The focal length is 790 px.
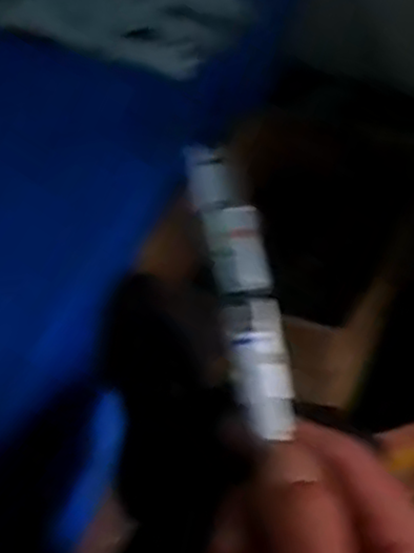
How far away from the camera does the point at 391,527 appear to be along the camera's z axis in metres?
0.27

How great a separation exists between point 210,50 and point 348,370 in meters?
0.43

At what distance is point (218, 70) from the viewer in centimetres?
86.8

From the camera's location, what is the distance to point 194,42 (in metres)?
0.84

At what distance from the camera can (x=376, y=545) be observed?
0.856 ft

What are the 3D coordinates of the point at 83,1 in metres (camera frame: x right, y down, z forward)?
(-0.151, -0.338, 0.981)

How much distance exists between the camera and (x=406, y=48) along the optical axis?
4.399 feet

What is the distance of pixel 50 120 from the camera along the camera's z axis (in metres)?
1.04

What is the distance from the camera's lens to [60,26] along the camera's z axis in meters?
0.98

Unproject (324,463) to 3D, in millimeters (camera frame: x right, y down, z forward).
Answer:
(42, 66, 275)

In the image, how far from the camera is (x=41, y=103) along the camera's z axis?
3.375 ft

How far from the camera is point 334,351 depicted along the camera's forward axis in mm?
972

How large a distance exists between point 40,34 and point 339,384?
22.41 inches

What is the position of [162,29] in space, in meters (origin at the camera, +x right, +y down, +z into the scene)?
(-0.046, -0.258, 0.831)
